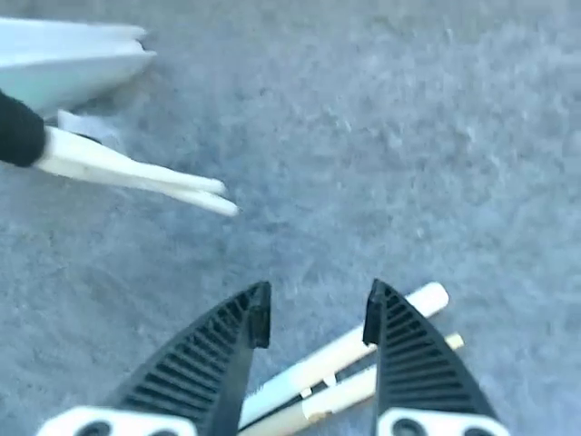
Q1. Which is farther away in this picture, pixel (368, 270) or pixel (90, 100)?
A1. Pixel (90, 100)

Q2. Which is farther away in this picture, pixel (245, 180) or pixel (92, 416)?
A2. Pixel (245, 180)

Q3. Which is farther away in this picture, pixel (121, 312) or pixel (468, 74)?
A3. Pixel (121, 312)

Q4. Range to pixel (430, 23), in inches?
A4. 8.0 inches

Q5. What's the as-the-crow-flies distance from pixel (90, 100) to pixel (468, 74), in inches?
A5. 8.8 inches

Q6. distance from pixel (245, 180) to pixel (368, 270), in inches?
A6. 3.2 inches

